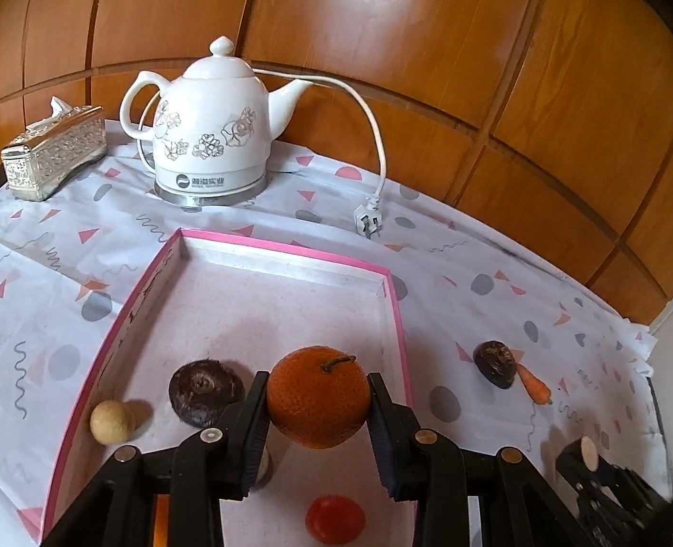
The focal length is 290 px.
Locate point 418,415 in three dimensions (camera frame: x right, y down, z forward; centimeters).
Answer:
(6.0, 10.0, 18.7)

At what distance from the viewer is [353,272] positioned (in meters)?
0.25

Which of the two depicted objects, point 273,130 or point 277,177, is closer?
point 273,130

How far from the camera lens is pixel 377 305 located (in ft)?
0.82

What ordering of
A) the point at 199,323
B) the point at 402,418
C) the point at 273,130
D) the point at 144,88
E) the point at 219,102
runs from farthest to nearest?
the point at 144,88, the point at 273,130, the point at 219,102, the point at 199,323, the point at 402,418

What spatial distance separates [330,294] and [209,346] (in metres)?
0.11

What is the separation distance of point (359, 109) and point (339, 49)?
9.9 centimetres

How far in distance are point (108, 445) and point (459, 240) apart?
45.3cm

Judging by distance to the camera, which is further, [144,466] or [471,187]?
[471,187]

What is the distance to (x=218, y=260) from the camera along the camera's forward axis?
0.791 ft

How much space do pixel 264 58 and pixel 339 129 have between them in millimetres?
165

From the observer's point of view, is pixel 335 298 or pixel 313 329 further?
pixel 335 298

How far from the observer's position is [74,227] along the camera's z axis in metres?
0.23

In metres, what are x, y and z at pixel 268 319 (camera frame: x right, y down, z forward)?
(-0.051, 0.034, 0.214)

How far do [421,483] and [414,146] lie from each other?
435 millimetres

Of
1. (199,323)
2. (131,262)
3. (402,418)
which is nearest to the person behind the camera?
(402,418)

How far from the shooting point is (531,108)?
318mm

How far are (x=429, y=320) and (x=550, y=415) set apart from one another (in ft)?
0.60

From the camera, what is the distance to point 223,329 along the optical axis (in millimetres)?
196

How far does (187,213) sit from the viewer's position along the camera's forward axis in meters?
0.29

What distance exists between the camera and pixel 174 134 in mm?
250

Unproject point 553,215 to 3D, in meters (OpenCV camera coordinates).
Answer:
(0.386, -0.113, 0.410)

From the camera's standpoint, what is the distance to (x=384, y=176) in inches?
12.42
